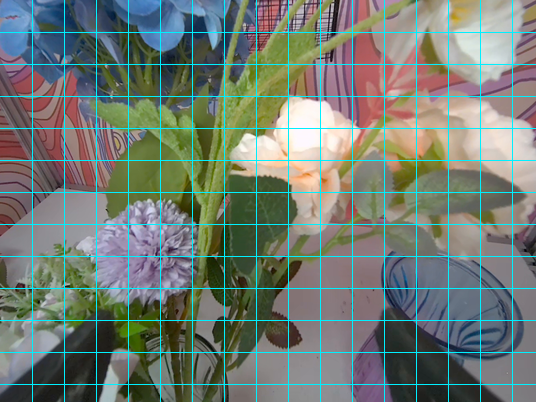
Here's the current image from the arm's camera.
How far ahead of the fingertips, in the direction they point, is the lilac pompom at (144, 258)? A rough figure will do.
2 inches

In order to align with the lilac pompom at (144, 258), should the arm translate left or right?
left

